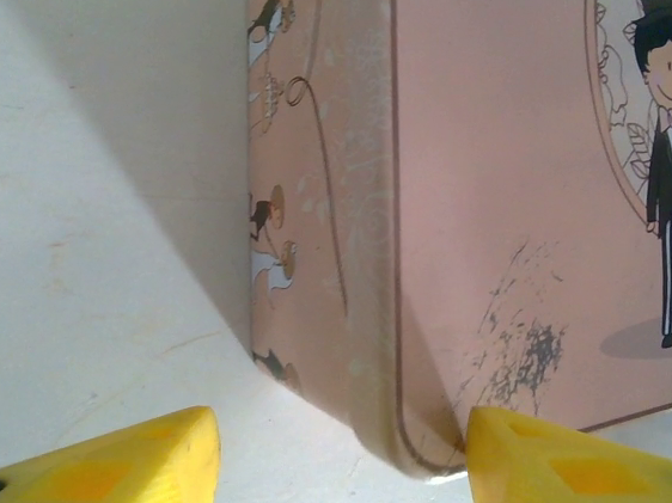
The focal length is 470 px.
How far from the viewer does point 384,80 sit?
0.083 meters

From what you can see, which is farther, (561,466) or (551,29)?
(551,29)

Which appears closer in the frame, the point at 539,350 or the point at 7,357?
the point at 539,350

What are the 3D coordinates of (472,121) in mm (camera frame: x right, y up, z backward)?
(27, 25, -92)

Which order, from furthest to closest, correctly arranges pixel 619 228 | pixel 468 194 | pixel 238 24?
pixel 238 24, pixel 619 228, pixel 468 194

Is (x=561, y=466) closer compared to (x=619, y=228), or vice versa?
(x=561, y=466)

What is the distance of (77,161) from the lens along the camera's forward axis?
13.7 centimetres

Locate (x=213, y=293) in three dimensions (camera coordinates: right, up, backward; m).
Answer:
(-0.041, -0.014, -0.156)

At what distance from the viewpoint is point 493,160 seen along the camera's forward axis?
0.095m

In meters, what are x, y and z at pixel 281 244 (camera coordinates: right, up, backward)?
(-0.015, 0.002, -0.127)

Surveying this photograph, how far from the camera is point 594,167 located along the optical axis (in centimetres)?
11.5

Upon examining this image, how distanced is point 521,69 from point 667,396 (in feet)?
0.323

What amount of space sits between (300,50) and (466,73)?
0.043m

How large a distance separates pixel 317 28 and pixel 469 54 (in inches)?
1.38

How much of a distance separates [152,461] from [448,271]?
2.29 inches

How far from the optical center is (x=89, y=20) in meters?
0.139

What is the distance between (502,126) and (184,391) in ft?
0.400

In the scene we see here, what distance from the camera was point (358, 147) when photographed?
0.089 m

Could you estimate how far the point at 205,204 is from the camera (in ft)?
0.508

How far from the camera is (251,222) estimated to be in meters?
0.148

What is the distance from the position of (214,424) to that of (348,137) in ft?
0.203

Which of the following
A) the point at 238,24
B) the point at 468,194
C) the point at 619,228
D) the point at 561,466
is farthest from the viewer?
the point at 238,24

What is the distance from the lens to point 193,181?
15.3 centimetres
